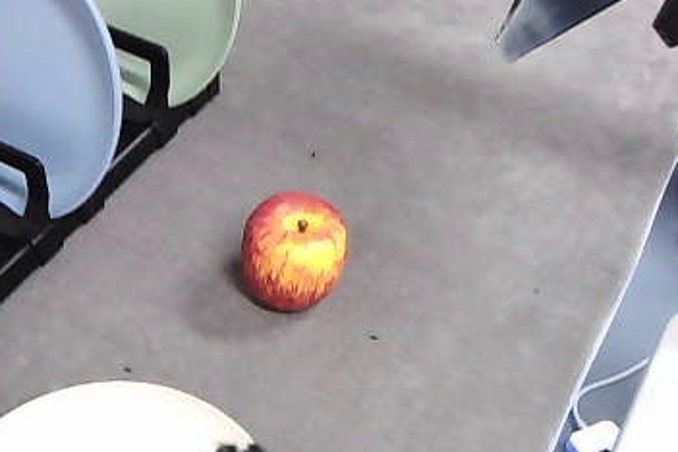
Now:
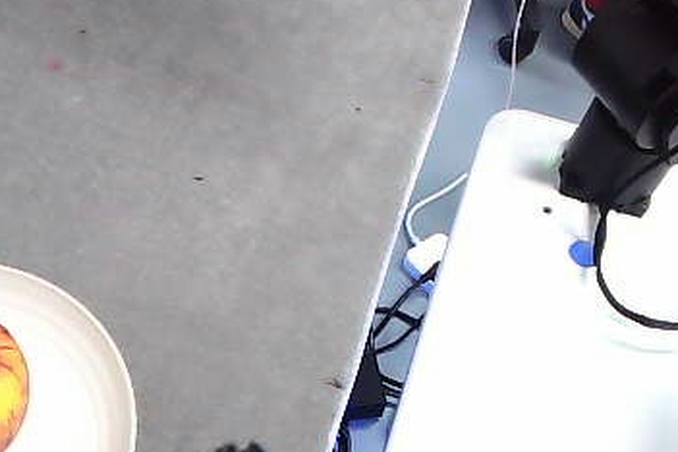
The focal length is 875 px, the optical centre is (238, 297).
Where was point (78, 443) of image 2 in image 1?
out of view
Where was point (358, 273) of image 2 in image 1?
[522, 451]
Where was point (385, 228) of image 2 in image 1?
[554, 410]
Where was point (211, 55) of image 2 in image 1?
[398, 226]
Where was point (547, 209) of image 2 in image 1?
out of view
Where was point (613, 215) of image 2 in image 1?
out of view
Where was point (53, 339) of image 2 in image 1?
out of view
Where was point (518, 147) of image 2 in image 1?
out of view
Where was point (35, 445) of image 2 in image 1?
out of view
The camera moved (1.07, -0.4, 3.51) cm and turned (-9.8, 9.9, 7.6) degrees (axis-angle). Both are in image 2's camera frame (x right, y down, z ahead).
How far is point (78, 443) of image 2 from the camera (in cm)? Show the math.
In image 1: out of view, so can't triangulate
Depth ≈ 45.7 cm
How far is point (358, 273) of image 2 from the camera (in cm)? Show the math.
In image 1: (522, 451)
Lens distortion: small
With the camera's turn undone = (522, 451) rotated by (9.8, -9.9, -7.6) degrees = (367, 270)
Shift in x = 367 - 358 = 9 px, too small to triangulate
Depth ≈ 53.2 cm
